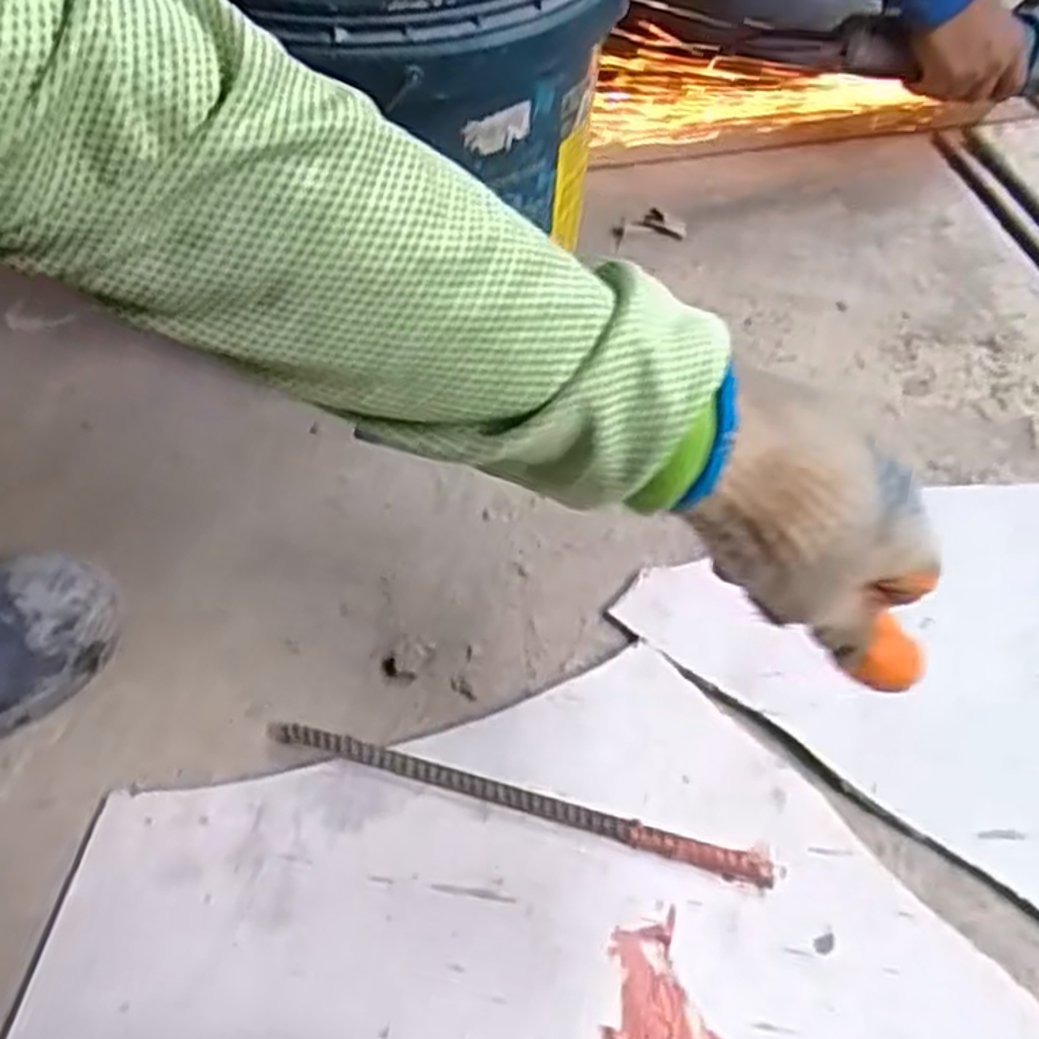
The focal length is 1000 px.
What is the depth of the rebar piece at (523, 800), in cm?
54.6
